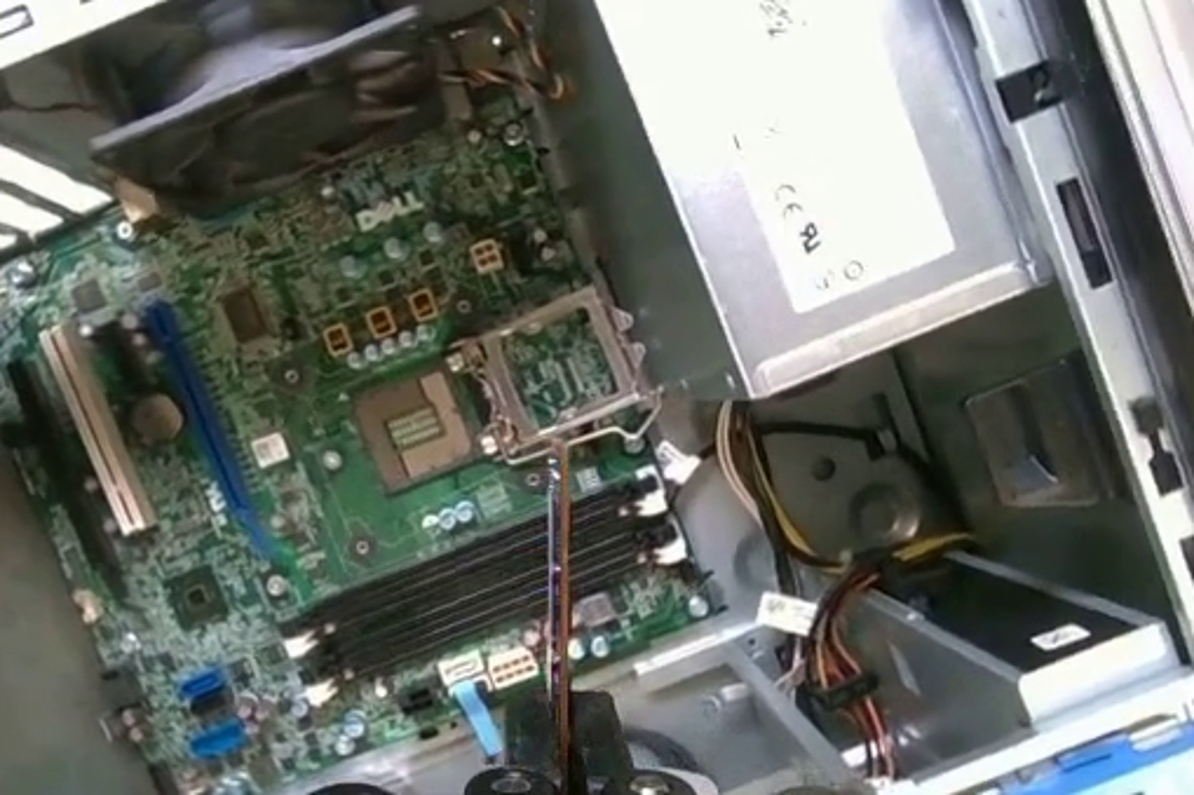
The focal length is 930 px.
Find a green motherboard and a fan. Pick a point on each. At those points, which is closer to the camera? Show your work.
Green motherboard: pixel (308, 451), depth ≈ 37.7 cm
Fan: pixel (245, 87), depth ≈ 22.8 cm
Compare the depths: 22.8 < 37.7
Closer to the camera: fan
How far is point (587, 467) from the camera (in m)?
0.377
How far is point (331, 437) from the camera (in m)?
0.377
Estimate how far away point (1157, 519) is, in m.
0.224
